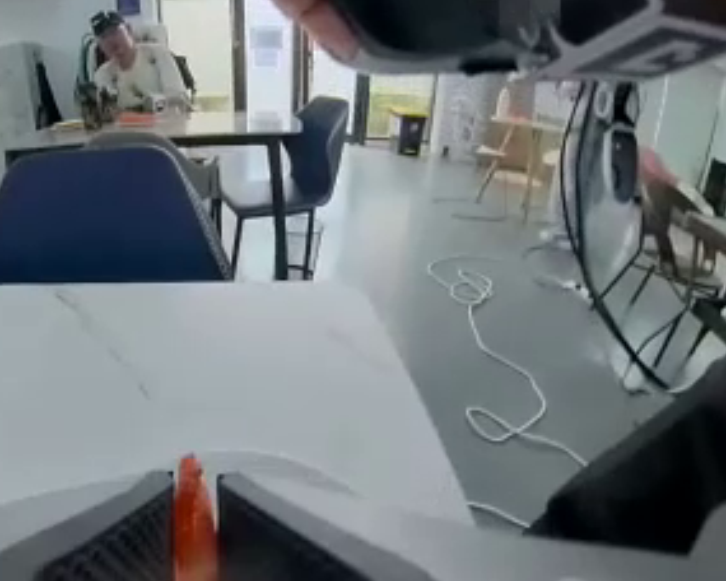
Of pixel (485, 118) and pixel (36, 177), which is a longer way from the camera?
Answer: pixel (485, 118)
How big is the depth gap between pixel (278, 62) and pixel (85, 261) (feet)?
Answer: 13.0
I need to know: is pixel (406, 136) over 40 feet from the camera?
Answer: No
